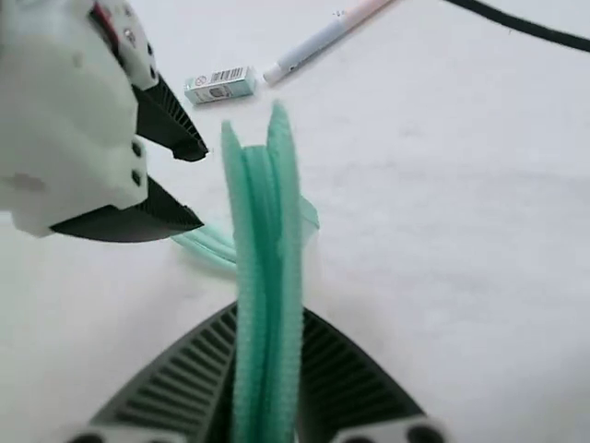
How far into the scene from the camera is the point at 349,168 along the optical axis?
26.3 cm

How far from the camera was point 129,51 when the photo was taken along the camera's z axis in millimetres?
143

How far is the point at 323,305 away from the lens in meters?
0.233

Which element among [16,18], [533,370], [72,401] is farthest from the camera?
[72,401]

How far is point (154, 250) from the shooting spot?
299 millimetres

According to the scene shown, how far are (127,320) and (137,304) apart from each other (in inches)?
0.49

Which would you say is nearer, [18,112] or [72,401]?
[18,112]

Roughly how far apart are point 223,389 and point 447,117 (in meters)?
0.215

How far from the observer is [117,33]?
0.135 m

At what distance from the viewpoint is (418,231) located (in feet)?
0.750

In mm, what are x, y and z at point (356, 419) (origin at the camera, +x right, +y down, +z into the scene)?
(12, 40, 85)

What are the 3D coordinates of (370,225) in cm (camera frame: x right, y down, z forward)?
(4.3, 0.1, 24.1)

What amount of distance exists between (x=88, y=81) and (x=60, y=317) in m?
0.260

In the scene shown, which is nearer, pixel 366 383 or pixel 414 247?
pixel 366 383

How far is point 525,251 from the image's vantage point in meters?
0.203

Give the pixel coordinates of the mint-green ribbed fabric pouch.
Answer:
[267,213]

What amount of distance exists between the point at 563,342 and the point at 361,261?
0.328 feet

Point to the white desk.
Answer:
(462, 231)

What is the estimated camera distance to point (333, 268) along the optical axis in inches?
9.42
